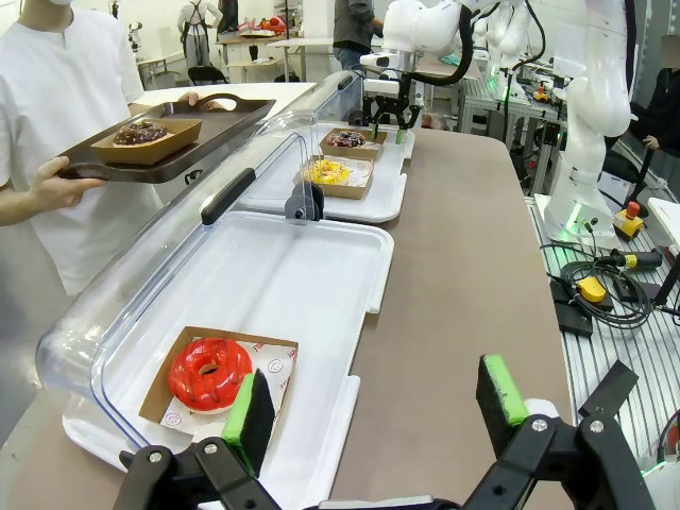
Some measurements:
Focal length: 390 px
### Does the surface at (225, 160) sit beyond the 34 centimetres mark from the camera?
Yes.

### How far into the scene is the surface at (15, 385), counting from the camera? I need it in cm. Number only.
130.1

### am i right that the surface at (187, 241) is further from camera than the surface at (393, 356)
No.

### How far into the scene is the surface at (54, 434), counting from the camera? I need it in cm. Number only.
33.8

